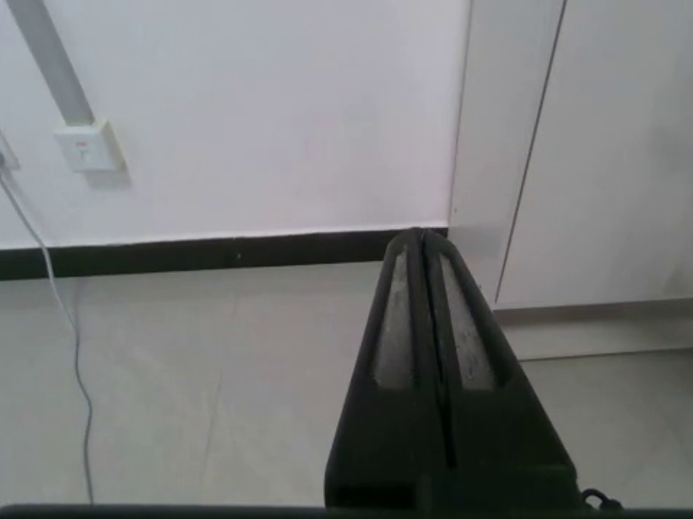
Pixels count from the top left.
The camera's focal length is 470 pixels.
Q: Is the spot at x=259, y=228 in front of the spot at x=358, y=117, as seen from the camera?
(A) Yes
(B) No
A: B
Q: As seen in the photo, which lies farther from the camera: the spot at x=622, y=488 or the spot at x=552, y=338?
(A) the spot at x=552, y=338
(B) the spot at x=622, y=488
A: A
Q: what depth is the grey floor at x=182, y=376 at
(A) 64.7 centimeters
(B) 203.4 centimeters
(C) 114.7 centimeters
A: A
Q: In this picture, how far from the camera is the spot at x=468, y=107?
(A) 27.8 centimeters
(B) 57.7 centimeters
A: B
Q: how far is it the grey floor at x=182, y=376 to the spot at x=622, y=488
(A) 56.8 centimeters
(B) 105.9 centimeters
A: A
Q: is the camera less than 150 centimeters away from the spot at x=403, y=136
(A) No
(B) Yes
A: B
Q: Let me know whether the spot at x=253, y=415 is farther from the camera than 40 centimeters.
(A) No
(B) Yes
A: B
